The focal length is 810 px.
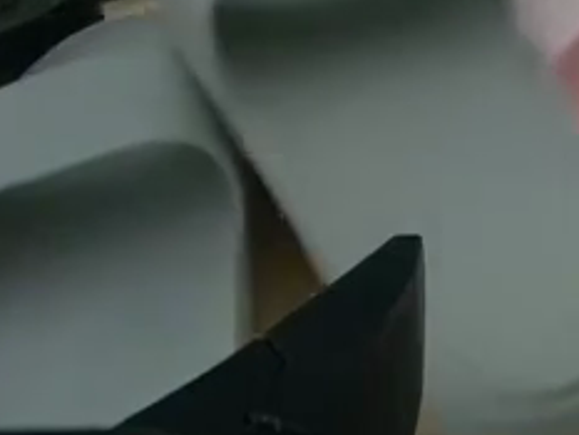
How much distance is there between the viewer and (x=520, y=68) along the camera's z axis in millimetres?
239

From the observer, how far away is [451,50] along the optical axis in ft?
0.804

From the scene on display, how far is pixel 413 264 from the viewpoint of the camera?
0.099 m

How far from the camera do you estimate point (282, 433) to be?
2.51 inches

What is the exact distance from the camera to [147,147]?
263 mm

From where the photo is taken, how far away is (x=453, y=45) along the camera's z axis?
24.5cm

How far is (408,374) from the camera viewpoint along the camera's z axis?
3.74 inches
